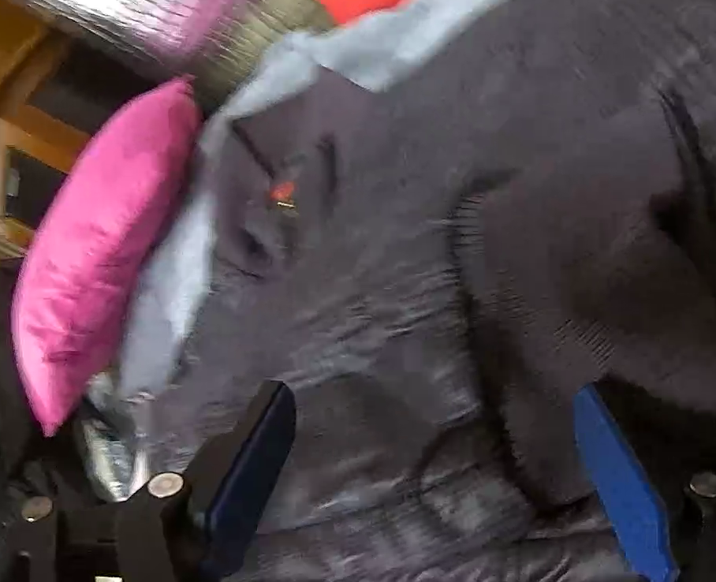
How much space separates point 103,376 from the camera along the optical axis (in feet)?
2.167

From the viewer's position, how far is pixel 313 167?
1.061ft

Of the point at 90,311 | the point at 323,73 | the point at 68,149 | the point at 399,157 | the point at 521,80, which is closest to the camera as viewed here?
the point at 521,80

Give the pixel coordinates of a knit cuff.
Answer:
(619, 300)

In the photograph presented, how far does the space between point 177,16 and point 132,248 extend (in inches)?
19.63

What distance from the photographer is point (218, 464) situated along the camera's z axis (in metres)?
0.085

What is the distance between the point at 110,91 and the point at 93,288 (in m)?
0.547

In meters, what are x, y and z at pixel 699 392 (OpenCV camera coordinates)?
(0.071, 0.023, 0.083)

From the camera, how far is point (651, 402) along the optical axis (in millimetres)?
91

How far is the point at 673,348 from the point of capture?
0.089 metres

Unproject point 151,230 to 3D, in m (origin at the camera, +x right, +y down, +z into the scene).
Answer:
(-0.201, -0.054, 0.438)

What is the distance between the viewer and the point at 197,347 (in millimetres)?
419

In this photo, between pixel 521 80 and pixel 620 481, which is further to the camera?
pixel 521 80

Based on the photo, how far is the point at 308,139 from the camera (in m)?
0.345

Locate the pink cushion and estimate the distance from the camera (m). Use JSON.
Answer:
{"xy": [107, 237], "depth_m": 0.409}

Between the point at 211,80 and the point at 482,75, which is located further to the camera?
the point at 211,80

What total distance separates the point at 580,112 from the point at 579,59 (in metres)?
0.023

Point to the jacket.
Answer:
(391, 317)

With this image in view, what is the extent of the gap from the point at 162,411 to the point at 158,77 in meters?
0.664

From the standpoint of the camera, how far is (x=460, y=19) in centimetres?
28.3
